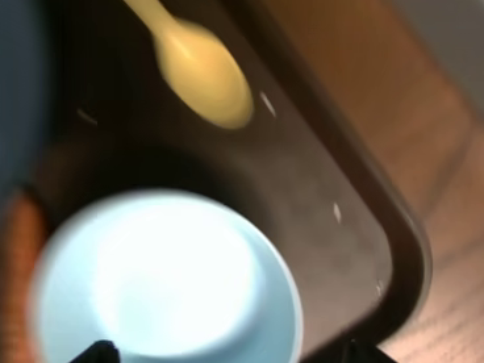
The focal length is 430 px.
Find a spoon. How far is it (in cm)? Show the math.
Pixel: (199, 66)
Edges: (158, 59), (201, 27)
Span in pixels = sqrt((201 - 158)**2 + (59 - 27)**2) = 54 px
Actual span ~ 2.6 cm
Depth = focal length * actual span / span in pixels = 430 * 2.6 / 54 = 20.7 cm
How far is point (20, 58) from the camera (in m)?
0.217
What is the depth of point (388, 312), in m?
0.225
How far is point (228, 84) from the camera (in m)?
0.211
